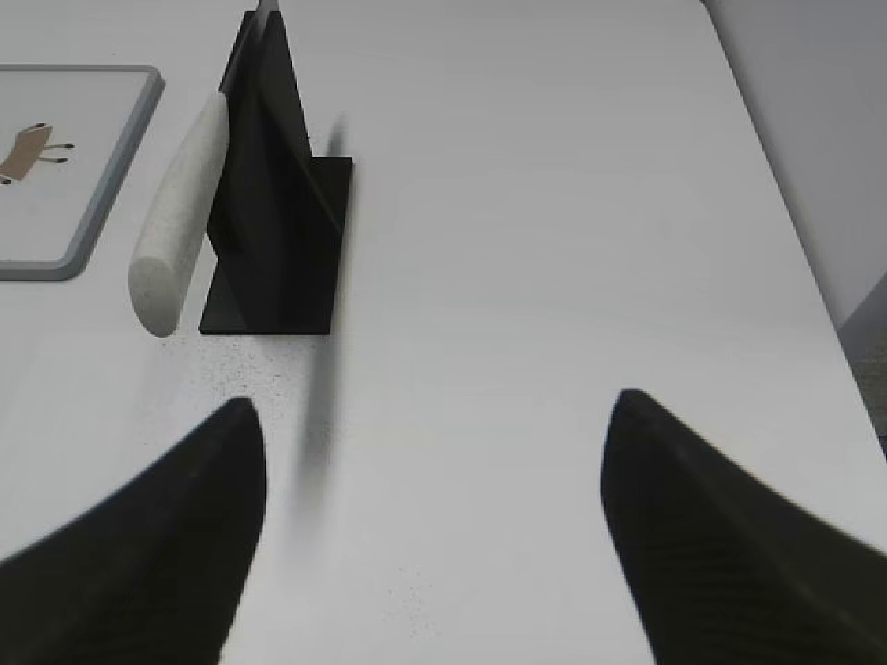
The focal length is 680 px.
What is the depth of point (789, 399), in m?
0.387
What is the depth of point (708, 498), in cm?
8.3
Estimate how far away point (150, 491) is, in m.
0.086
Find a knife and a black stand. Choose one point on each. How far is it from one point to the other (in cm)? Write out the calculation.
Knife: at (186, 209), depth ≈ 27.7 cm
Black stand: at (277, 193), depth ≈ 39.9 cm
Gap across the image ≈ 2.8 cm
Depth gap = 39.9 - 27.7 = 12.2 cm
Distance = sqrt(gap across the image^2 + depth gap^2) = sqrt(2.8^2 + 12.2^2) = 12.5 cm
